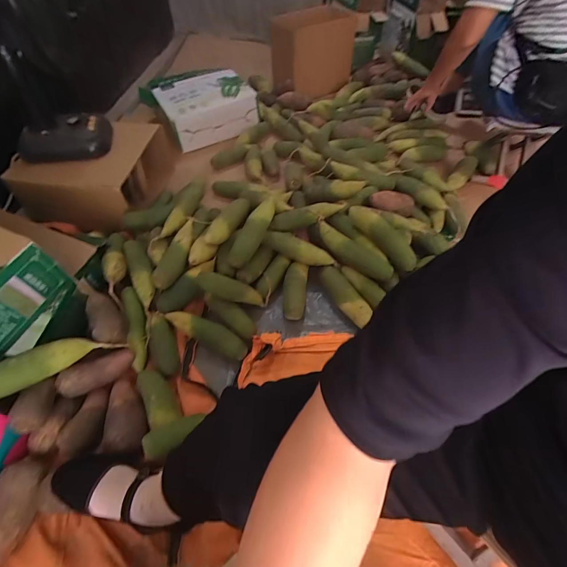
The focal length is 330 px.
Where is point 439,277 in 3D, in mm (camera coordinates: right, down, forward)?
(91, -4, 192)

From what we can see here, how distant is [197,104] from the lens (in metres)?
1.265

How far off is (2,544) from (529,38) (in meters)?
1.572

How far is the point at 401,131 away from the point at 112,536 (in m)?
1.495

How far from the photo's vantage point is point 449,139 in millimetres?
1301

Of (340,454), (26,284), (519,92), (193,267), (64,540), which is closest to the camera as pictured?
(340,454)

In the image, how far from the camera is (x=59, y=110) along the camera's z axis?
3.371ft

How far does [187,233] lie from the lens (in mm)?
831

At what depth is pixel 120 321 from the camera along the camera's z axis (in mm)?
721

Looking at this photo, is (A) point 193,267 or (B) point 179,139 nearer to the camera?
(A) point 193,267

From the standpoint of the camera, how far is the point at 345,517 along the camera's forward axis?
169 millimetres

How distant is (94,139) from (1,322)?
2.047 feet

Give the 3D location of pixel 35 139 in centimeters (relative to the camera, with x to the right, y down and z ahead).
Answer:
(-72.3, -42.0, 95.5)

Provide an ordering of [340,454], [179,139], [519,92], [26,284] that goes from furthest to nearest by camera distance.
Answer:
[179,139]
[519,92]
[26,284]
[340,454]

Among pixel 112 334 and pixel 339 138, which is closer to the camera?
pixel 112 334

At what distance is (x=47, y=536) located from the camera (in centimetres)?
56.8

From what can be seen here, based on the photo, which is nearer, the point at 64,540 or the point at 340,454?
the point at 340,454

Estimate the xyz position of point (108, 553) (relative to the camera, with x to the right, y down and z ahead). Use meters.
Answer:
(-0.286, 0.440, 0.532)

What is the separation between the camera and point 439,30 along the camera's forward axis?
5.212 feet

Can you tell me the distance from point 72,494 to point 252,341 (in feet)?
1.345

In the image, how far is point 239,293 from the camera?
798 mm

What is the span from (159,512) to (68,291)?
0.499m

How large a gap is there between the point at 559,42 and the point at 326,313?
0.906m
